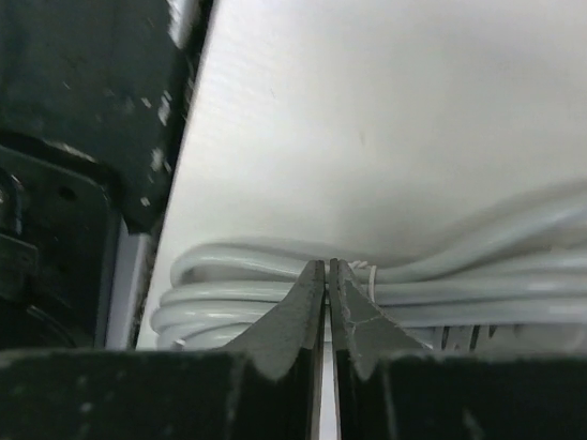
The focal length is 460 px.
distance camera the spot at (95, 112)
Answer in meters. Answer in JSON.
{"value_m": 0.151}

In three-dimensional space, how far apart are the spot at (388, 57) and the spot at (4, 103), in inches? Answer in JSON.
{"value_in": 4.7}

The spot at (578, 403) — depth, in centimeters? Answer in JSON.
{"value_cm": 3.0}

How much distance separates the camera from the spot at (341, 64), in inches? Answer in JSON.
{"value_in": 5.1}

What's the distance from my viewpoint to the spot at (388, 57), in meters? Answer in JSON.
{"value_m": 0.125}

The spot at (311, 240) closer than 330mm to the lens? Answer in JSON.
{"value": true}

